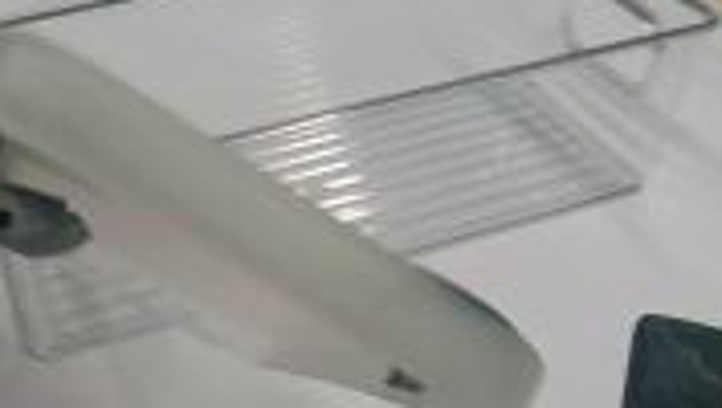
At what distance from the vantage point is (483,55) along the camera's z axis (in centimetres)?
45.1

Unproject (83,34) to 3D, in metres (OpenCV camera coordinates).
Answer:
(-0.139, -0.085, 0.438)

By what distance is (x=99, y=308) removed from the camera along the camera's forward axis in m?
0.303

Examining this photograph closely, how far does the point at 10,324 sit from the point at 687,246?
0.825 ft

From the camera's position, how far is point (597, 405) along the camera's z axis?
0.293 m

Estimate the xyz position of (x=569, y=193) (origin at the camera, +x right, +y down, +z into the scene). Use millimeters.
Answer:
(80, -3, 372)

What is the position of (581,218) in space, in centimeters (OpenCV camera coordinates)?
(8.3, 0.7, 36.4)

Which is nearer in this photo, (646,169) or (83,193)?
(83,193)

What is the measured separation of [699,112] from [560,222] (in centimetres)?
10.6

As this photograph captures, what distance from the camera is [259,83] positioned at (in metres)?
0.417

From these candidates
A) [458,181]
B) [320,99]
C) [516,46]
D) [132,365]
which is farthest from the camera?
[516,46]

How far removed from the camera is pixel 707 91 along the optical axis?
0.440 m

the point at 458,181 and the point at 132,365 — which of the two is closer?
the point at 132,365

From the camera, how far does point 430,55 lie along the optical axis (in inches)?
17.56

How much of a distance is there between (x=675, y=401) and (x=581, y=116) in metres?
0.335

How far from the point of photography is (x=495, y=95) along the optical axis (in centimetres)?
42.2

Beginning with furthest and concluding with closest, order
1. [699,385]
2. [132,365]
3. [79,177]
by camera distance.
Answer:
1. [132,365]
2. [79,177]
3. [699,385]

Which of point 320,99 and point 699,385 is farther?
point 320,99

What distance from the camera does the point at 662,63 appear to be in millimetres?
455

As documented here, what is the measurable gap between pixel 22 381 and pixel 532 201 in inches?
8.14

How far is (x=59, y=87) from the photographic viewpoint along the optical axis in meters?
0.137

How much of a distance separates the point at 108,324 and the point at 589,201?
0.638 feet
